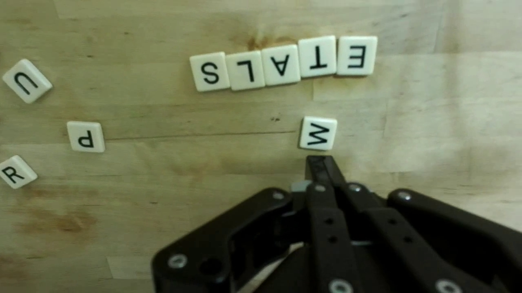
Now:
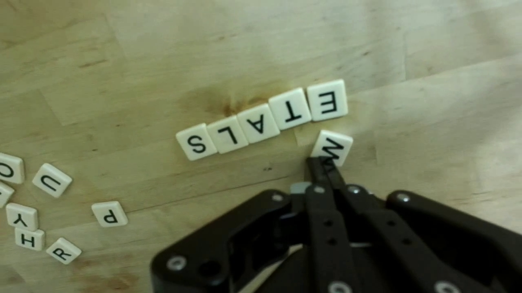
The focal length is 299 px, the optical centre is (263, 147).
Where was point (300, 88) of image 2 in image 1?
[333, 36]
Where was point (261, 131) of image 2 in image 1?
[282, 73]
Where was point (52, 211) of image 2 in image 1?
[16, 120]
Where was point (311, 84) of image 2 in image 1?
[345, 35]
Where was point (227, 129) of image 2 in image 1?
[247, 63]
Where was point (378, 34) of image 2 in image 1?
out of view
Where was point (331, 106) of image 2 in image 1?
[359, 61]
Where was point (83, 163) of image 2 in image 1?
[72, 70]
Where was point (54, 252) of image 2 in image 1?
[4, 171]
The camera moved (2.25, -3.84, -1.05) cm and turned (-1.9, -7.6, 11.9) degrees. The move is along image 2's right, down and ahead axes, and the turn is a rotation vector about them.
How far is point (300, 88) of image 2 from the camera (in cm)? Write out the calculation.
Same point in image 1: (333, 36)
Lens distortion: small
Corrected for the turn = (333, 36) rotated by (1.9, 7.6, -11.9) degrees = (350, 3)
Shift in y = 3 − 88 = -85 px
Pixels from centre = 3 − 147 = -144 px
Depth = (focal length × move down − pixels from centre × move ahead) / shift = (299 × (-3.84) − (-144) × (-1.05)) / (-85) = (-1148.16 − 151.2) / (-85) = -1299.36 / (-85) = 15.3 cm
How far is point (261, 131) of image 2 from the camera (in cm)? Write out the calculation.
Same point in image 1: (282, 73)
Lens distortion: small
Corrected for the turn = (282, 73) rotated by (1.9, 7.6, -11.9) degrees = (305, 55)
Shift in y = 55 − 131 = -76 px
Pixels from centre = 55 − 147 = -92 px
Depth = (focal length × move down − pixels from centre × move ahead) / shift = (299 × (-3.84) − (-92) × (-1.05)) / (-76) = (-1148.16 − 96.6) / (-76) = -1244.76 / (-76) = 16.4 cm
